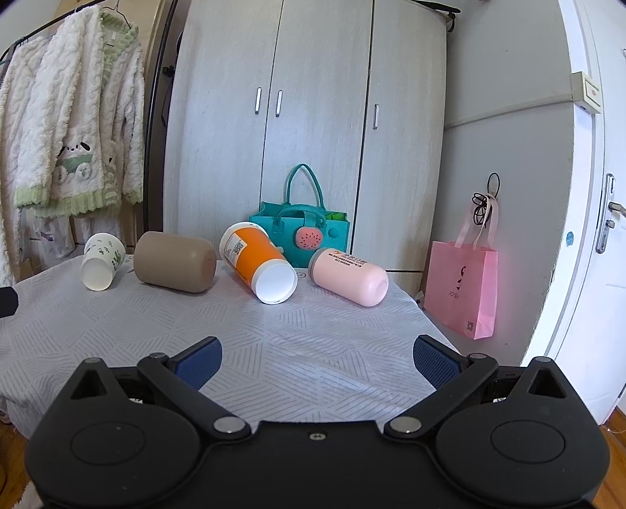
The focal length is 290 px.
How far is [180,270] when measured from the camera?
0.355 meters

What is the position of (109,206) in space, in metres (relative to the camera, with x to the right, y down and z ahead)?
(-0.597, -0.150, 0.722)

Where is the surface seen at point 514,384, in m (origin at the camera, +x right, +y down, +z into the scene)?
(0.064, 0.040, 0.072)

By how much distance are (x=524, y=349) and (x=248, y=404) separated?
0.742 m

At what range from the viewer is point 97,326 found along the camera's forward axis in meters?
0.260

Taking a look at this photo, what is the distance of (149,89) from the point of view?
86.9cm

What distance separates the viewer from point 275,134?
0.958 m

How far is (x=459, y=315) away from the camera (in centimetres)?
82.9

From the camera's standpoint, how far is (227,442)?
5.0 cm

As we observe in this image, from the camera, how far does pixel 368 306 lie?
1.326 feet

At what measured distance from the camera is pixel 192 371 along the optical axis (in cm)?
9.6

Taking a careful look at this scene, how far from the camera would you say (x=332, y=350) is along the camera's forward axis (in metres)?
0.291

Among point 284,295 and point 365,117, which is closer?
point 284,295

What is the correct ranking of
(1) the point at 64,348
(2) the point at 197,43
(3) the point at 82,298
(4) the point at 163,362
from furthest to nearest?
(2) the point at 197,43 > (3) the point at 82,298 > (1) the point at 64,348 > (4) the point at 163,362

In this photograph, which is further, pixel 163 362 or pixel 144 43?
pixel 144 43

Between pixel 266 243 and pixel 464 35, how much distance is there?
1.211m

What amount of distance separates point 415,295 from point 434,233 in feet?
0.915

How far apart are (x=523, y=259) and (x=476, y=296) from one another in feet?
0.570

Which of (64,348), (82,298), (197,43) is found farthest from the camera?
(197,43)

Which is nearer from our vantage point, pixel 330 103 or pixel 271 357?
pixel 271 357

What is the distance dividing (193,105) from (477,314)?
111.2 centimetres

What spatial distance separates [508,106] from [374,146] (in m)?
0.511

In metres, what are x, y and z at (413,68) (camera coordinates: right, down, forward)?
(0.396, -0.746, 0.969)
